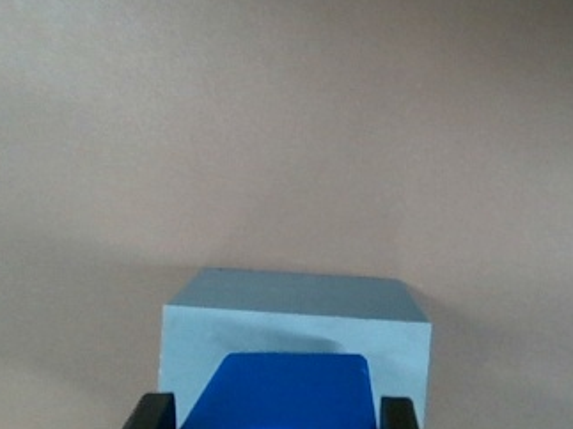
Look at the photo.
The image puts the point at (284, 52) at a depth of 0.298 m.
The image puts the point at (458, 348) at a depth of 0.308 m.
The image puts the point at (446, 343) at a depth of 0.308 m.
